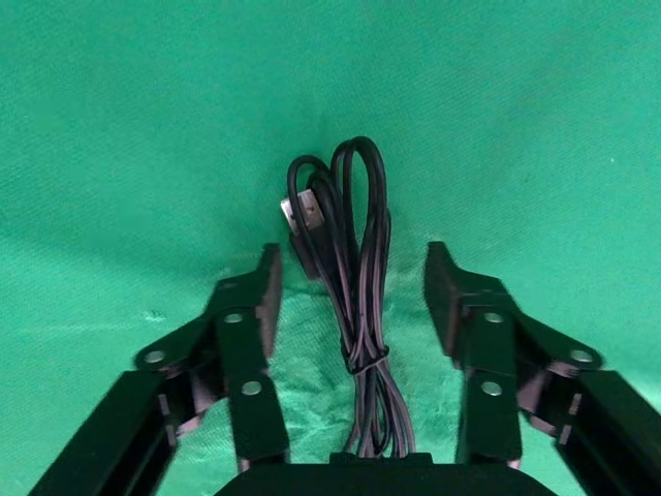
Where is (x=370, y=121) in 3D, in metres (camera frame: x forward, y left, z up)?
(0.147, -0.013, 0.041)

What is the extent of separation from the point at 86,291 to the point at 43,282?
0.014 meters

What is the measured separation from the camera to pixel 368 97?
14.4 centimetres

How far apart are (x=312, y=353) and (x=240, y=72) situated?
3.91 inches

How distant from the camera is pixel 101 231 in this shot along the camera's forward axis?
0.145 m

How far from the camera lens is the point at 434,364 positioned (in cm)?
18.1

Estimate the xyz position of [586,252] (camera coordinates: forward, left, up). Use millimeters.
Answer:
(165, -94, -2)

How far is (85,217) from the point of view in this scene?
0.144 metres

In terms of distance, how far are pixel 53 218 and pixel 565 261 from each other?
17.8cm

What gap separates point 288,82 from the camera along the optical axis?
0.141 m

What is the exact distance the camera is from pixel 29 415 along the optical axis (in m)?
0.162

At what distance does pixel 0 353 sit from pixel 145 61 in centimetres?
11.2

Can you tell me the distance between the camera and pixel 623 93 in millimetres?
151

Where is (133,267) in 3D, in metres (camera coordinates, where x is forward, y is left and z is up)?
(0.150, 0.066, -0.006)

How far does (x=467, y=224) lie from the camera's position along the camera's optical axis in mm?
159

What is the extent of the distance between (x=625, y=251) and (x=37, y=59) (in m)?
0.207

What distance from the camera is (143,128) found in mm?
138
